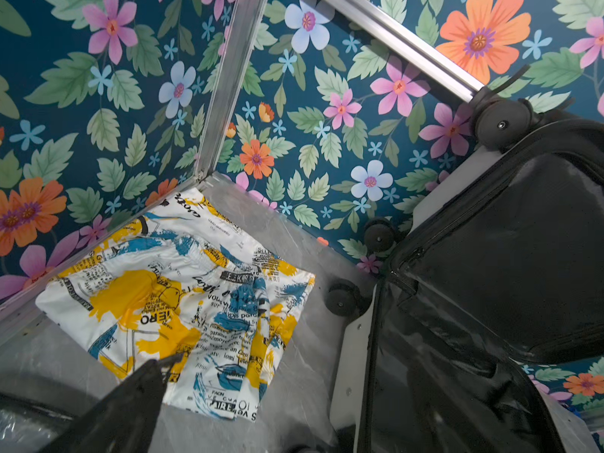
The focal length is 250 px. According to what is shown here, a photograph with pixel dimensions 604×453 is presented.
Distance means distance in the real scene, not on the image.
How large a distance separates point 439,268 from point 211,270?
1.354ft

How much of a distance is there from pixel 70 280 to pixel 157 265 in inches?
3.88

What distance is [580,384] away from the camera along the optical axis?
2.245 ft

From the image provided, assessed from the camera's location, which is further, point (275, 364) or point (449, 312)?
point (449, 312)

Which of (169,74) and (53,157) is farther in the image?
(169,74)

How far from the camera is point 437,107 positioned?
0.467 metres

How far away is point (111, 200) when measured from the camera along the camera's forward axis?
41.3 centimetres

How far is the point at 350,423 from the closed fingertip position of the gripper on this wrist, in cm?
29.4

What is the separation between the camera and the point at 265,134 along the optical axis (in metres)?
0.574

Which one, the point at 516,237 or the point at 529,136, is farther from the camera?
the point at 516,237

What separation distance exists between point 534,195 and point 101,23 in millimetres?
571

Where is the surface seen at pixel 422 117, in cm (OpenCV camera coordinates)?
(22.2, -18.8, 48.1)

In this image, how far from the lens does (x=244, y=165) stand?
626 mm

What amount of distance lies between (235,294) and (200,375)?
11.9 centimetres

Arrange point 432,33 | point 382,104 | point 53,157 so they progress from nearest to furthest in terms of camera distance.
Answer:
point 53,157 < point 432,33 < point 382,104

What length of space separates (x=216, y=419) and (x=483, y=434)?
33.7cm

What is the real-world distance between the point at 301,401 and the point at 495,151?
1.434ft

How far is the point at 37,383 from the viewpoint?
247 millimetres

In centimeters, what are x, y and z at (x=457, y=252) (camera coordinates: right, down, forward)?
(27.0, 4.3, 45.5)

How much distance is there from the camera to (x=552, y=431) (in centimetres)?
43.8

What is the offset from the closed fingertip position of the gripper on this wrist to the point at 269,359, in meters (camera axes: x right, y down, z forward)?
(-0.044, 0.135, 0.280)

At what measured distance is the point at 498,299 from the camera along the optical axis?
47.8cm

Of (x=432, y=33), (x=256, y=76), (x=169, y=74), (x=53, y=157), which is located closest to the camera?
(x=53, y=157)

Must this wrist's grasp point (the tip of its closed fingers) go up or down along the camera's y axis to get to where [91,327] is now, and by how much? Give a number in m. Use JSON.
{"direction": "down", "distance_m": 0.057}

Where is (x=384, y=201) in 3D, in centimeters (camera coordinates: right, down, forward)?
(18.4, -5.2, 58.2)

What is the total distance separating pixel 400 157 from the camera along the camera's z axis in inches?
20.78

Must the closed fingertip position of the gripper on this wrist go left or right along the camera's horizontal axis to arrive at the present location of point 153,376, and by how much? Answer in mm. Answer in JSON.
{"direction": "left", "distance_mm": 45}
